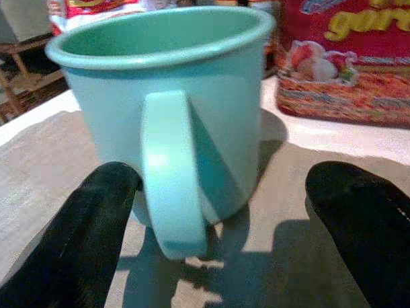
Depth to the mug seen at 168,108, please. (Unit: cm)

The mug seen at 168,108 sits about 7.4 centimeters away.

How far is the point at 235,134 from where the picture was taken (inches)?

Estimated at 3.9 inches.

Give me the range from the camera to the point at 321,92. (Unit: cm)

About 17.0 centimeters from the camera.

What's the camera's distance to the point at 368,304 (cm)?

Approximately 8.8 centimeters.

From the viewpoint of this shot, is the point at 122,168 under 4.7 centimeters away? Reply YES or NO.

NO

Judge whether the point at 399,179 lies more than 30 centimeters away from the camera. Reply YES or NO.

NO

